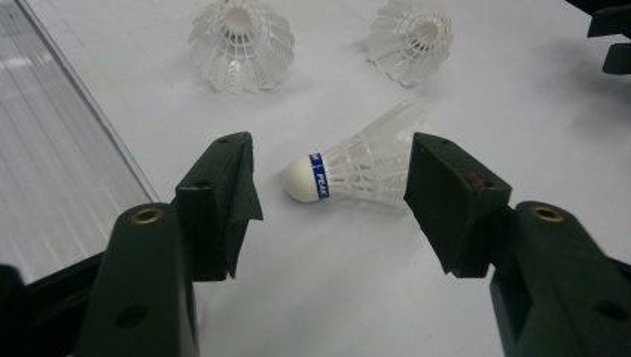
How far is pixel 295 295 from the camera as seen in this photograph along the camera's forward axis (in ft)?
0.534

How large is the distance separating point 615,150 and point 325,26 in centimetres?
26.8

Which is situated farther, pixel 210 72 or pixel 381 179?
pixel 210 72

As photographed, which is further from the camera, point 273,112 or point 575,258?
point 273,112

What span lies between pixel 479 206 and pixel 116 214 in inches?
6.55

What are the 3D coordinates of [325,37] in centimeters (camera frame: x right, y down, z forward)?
(0.8, -11.9, 27.2)

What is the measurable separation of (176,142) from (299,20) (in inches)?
6.26

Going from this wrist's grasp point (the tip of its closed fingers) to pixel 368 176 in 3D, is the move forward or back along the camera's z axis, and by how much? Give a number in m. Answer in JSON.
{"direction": "forward", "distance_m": 0.061}

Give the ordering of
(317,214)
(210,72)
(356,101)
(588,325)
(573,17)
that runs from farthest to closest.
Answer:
(573,17) → (356,101) → (210,72) → (317,214) → (588,325)

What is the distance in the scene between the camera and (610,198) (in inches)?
9.45

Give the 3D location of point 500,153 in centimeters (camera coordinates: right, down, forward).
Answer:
(13.9, -1.9, 24.2)

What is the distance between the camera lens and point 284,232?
0.178 meters

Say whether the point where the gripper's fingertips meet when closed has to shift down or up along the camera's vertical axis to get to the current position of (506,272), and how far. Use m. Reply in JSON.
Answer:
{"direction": "down", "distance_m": 0.027}

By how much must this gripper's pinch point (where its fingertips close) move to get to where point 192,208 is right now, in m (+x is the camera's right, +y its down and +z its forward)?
(-0.034, 0.012, -0.031)

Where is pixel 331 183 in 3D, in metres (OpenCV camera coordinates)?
(0.008, 0.002, 0.174)

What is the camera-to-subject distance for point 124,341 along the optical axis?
4.7cm

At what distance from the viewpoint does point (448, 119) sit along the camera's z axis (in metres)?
0.249

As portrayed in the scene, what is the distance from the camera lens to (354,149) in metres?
0.170

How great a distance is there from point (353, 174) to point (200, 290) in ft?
0.312

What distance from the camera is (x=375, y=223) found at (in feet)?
0.630

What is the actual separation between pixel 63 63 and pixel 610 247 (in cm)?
38.2

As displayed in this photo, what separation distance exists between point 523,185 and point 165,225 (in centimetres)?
24.1

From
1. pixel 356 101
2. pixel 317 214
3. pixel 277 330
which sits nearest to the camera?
pixel 277 330

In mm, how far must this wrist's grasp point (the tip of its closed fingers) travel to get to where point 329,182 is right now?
66

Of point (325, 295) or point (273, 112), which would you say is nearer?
point (325, 295)

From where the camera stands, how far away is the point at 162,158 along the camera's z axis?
0.186m

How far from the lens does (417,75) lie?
26.0cm
